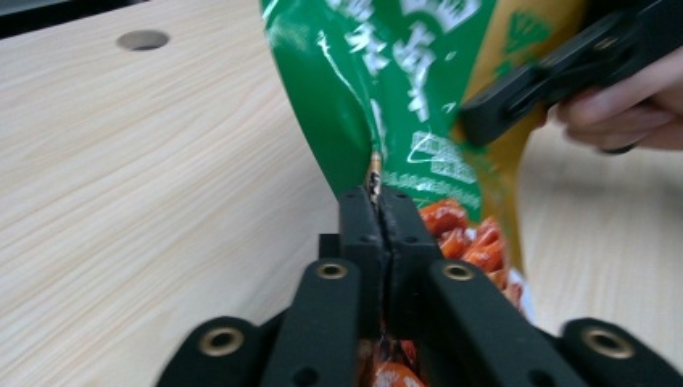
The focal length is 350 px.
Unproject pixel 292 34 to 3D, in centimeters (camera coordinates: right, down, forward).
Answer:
(-1.6, -5.3, 11.5)

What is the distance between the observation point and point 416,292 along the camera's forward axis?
3.11 inches

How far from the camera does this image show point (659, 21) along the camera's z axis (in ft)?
0.52

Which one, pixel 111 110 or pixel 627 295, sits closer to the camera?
pixel 627 295

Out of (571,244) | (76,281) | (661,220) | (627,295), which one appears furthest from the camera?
(661,220)

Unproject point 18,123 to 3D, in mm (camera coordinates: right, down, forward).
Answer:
(-239, -52, 257)

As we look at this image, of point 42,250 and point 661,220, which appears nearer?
point 42,250

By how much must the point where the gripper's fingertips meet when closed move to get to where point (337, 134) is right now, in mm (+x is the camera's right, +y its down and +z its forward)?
(-11, -28, 8)

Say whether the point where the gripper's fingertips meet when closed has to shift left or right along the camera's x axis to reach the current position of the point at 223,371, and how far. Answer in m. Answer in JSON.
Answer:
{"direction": "left", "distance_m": 0.027}

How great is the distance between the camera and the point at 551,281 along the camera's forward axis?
0.703ft

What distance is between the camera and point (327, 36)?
119 mm

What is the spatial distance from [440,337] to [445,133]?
10.7cm

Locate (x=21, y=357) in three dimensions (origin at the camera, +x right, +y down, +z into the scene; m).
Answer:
(-0.144, 0.073, 0.157)

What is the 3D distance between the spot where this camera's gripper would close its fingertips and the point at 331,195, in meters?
0.13

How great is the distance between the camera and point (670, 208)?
0.27 meters

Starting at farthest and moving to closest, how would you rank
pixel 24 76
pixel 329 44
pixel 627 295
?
pixel 24 76, pixel 627 295, pixel 329 44

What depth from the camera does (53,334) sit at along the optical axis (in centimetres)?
16.4

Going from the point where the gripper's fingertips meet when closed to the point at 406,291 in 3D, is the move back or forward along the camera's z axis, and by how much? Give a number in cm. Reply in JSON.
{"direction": "back", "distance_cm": 3.5}

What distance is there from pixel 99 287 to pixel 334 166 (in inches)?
5.74

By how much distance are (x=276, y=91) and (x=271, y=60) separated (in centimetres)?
5.7

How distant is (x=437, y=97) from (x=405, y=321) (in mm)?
116

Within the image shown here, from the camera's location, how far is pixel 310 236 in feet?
0.71

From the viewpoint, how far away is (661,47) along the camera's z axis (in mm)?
166

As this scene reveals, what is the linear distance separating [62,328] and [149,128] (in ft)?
0.51

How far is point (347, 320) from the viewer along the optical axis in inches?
2.23

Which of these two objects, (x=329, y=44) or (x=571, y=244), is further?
(x=571, y=244)

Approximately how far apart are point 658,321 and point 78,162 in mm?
379
